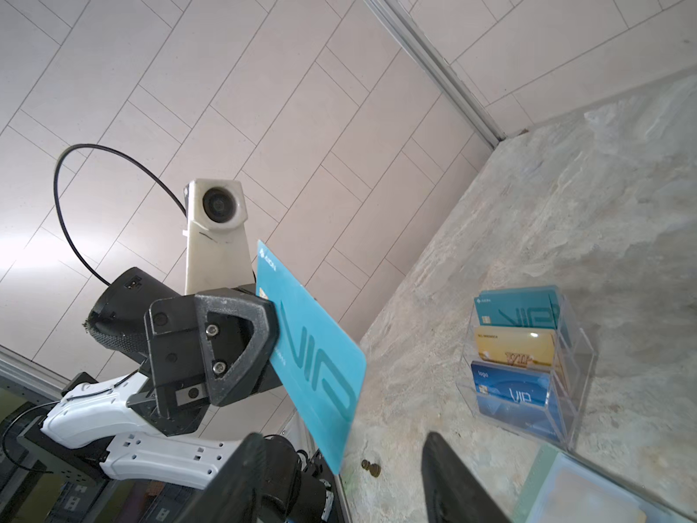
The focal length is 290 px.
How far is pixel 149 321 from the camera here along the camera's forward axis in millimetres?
172

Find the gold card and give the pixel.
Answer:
(515, 349)

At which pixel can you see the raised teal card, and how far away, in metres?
(314, 362), 0.106 metres

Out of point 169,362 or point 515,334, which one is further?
point 515,334

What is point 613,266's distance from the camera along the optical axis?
331mm

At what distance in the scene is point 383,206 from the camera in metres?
0.74

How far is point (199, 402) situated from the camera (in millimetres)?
180

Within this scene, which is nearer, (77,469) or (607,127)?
(77,469)

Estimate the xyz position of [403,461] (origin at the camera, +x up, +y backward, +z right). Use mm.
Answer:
(-254, -384, 73)

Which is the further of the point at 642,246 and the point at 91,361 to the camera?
the point at 91,361

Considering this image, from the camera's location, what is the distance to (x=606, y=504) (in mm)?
212

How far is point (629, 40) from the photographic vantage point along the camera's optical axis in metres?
0.46

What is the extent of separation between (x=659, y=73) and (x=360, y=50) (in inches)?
20.09

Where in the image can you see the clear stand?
(584,358)

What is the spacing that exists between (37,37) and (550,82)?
0.95m

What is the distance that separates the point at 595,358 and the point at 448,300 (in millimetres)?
240

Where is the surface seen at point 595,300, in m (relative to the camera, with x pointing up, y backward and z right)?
(-0.040, -0.323, 0.264)

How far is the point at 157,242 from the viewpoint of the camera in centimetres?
62.9

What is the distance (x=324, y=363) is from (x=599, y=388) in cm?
30.2

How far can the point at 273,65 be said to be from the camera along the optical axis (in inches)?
25.46
